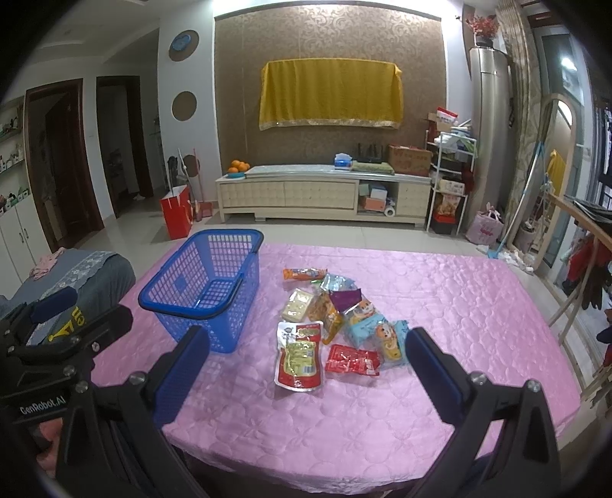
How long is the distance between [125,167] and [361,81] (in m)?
3.827

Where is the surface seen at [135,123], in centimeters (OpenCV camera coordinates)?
(-263.4, -209.7, 240.1)

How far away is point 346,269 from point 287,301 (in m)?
0.183

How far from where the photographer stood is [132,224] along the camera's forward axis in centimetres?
213.4

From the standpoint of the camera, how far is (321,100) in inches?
61.44

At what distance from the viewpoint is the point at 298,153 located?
191.6 centimetres

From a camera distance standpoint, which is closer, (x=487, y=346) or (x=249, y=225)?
(x=487, y=346)

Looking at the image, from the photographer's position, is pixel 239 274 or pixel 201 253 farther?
pixel 201 253

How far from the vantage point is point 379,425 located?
265 millimetres

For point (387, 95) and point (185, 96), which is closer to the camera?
point (387, 95)

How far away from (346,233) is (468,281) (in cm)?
120.2

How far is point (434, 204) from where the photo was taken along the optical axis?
1635 millimetres

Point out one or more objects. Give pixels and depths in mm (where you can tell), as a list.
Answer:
- wooden rack [581,288]
- small red packet [352,360]: 365 mm
- large red pouch [298,354]: 377 mm

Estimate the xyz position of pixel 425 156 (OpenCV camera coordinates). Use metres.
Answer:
(0.917, -0.798, 1.510)

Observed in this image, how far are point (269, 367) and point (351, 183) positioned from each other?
5.076 ft

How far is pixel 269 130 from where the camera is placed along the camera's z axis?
1.821m

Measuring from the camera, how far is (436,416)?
10.24 inches

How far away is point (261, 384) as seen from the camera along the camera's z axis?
33.2cm
